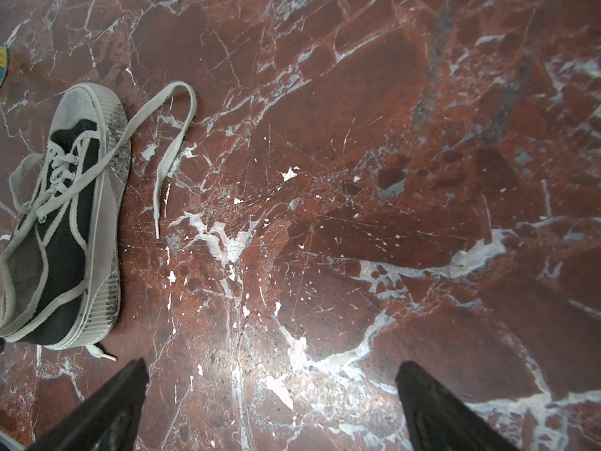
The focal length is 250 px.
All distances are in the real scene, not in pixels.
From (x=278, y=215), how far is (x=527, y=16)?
0.635 feet

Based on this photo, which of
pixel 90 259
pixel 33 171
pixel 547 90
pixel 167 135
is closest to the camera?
pixel 547 90

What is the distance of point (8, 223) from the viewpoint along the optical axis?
0.31 m

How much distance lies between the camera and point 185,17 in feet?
0.81

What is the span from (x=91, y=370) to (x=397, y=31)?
0.41 meters

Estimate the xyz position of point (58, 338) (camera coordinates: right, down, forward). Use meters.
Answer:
(-0.213, 0.093, 0.197)

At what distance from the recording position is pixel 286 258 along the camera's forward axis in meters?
0.20

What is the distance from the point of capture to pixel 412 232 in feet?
0.59

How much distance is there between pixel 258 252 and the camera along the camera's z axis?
0.21 meters

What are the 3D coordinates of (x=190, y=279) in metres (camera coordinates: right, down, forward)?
(-0.102, 0.046, 0.224)

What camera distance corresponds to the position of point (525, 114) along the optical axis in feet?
0.56

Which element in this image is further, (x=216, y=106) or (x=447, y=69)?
(x=216, y=106)

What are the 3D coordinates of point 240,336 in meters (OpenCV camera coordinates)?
(-0.050, 0.086, 0.206)

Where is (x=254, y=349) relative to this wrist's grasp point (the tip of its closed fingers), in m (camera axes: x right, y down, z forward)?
(-0.025, 0.043, 0.110)

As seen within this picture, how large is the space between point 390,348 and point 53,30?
1.748ft

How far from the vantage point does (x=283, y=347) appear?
0.20 meters

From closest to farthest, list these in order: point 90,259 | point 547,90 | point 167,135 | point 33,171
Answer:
point 547,90 < point 90,259 < point 167,135 < point 33,171

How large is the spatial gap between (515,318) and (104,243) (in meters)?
0.31

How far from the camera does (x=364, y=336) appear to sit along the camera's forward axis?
0.601ft

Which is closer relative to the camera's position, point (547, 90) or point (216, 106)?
point (547, 90)

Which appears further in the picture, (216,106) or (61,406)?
(61,406)

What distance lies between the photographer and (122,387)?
0.07 m

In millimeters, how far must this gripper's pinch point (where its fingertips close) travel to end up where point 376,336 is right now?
111

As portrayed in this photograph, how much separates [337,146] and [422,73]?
7.0 cm

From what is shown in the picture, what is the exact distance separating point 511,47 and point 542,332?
15.9cm

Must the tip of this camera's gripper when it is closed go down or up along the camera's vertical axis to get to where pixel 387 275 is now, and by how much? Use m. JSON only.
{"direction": "up", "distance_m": 0.019}

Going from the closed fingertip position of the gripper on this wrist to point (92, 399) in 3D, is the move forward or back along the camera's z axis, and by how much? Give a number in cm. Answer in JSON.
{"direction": "back", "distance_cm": 2.7}
